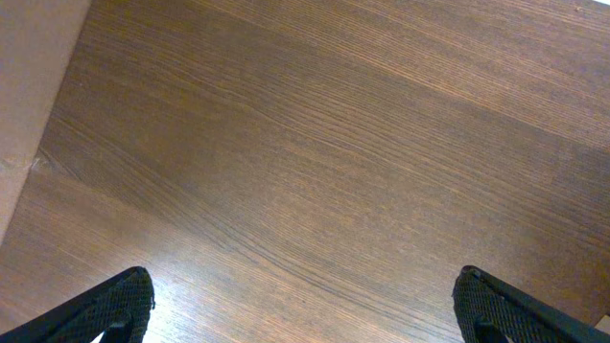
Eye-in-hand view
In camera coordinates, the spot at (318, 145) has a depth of 37.3cm.
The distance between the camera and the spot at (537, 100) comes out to 34.0cm.
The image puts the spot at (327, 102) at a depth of 37.2cm.
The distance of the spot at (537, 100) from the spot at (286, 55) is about 29.0cm.
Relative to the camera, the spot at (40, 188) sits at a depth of 42.6cm.
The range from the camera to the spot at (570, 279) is 33.3cm.
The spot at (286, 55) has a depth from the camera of 38.0cm.
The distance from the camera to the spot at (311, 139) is 37.4cm.
